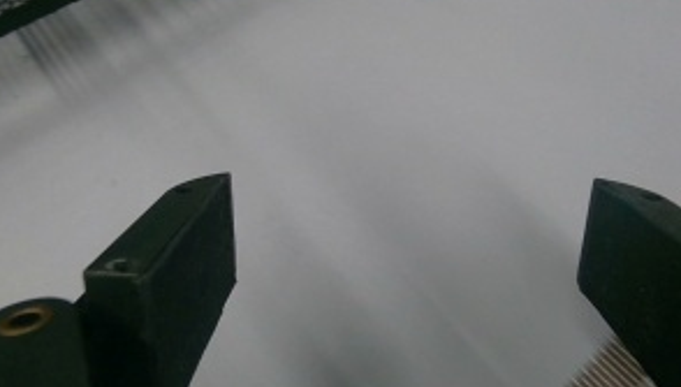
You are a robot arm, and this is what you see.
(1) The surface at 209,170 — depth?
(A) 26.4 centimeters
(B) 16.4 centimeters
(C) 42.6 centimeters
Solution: B
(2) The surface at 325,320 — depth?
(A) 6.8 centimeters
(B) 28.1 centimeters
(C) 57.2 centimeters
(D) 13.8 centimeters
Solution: D
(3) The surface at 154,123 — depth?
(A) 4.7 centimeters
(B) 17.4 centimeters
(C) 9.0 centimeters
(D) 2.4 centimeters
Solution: B
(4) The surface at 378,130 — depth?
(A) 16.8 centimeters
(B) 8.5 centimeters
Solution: A
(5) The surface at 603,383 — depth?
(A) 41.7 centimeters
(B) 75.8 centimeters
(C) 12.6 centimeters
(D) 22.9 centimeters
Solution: C
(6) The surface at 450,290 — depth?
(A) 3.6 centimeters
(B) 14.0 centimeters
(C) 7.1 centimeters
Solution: B
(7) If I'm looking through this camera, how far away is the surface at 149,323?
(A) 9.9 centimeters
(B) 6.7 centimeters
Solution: B
